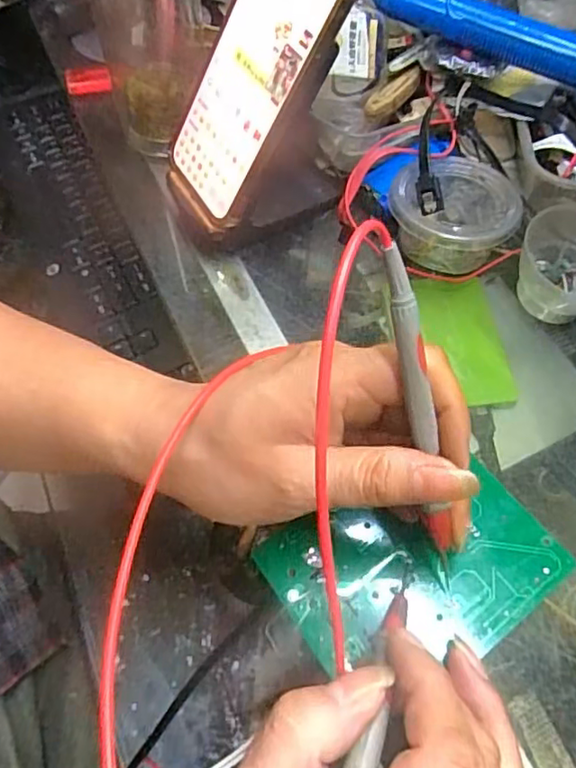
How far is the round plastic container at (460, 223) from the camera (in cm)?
38.7
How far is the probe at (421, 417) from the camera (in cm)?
24.1
